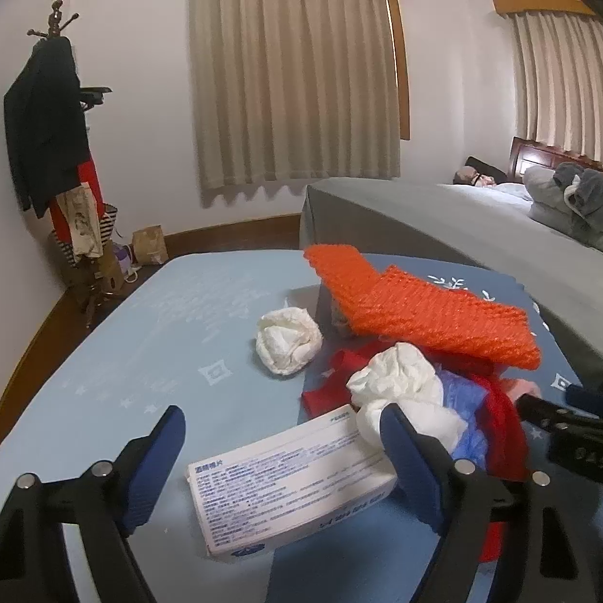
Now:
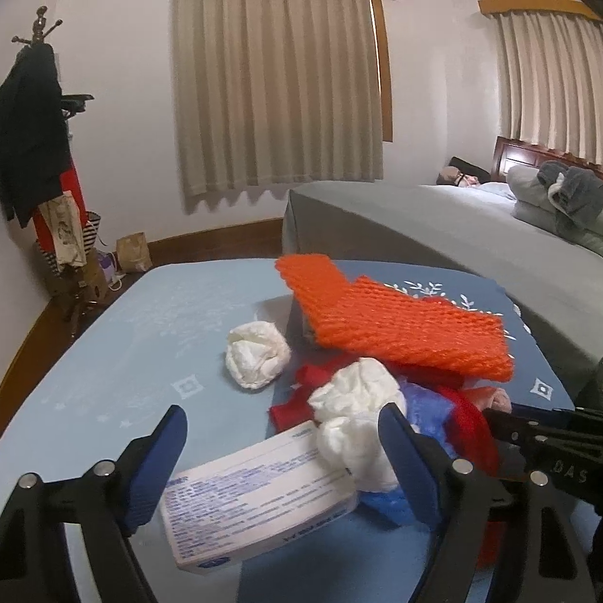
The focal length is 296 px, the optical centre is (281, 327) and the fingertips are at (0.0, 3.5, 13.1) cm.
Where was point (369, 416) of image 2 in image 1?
[409, 398]
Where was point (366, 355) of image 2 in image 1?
[402, 341]
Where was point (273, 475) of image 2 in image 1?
[313, 458]
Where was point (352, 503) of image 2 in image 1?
[390, 487]
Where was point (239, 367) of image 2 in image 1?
[271, 352]
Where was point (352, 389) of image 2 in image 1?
[389, 372]
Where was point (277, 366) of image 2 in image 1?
[310, 352]
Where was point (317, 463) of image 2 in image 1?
[356, 446]
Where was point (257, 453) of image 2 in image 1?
[295, 436]
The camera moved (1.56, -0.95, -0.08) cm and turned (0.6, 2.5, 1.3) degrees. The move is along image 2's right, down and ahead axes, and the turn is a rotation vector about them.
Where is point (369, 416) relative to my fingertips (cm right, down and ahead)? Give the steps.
Match in image 1: (409, 398)
Lens distortion: too large to triangulate
Estimated depth ≈ 13.1 cm
Right of the camera ≈ 4.1 cm
Down from the camera ≈ 4.2 cm
From the fingertips = (right, down, depth) - fingertips = (4.1, 4.2, 13.1) - (0.0, 3.5, 13.1) = (4.1, 0.7, 0.0) cm
Between the fingers? maybe
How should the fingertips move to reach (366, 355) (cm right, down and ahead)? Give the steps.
Match in image 1: (402, 341)
Lens distortion: too large to triangulate
Estimated depth ≈ 18.7 cm
Right of the camera = (x - centre x) × depth / focal length = (366 - 281) × 18.7 / 296 = 5.4 cm
Down from the camera = (y - centre y) × depth / focal length = (355 - 327) × 18.7 / 296 = 1.8 cm
From the fingertips = (right, down, depth) - fingertips = (5.4, 1.8, 18.7) - (0.0, 3.5, 13.1) = (5.4, -1.7, 5.6) cm
Between the fingers? no
